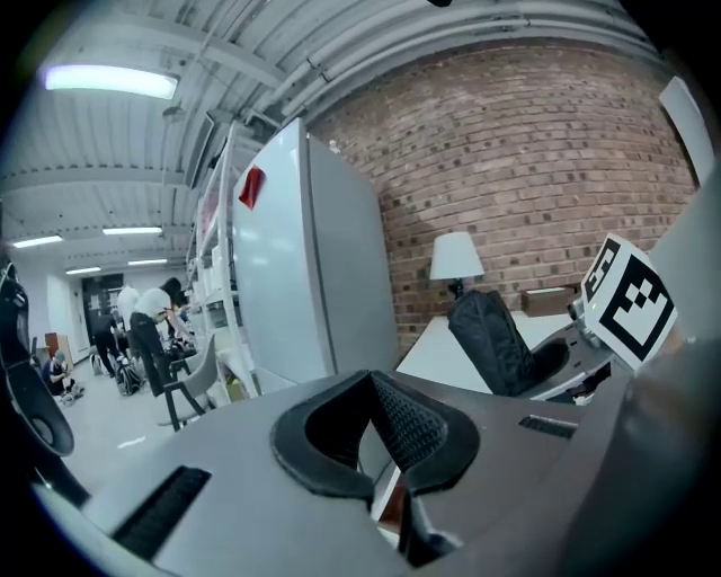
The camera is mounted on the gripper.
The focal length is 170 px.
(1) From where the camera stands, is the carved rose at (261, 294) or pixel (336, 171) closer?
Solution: No carved rose in this image.
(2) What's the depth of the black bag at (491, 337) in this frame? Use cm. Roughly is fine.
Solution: 15 cm.
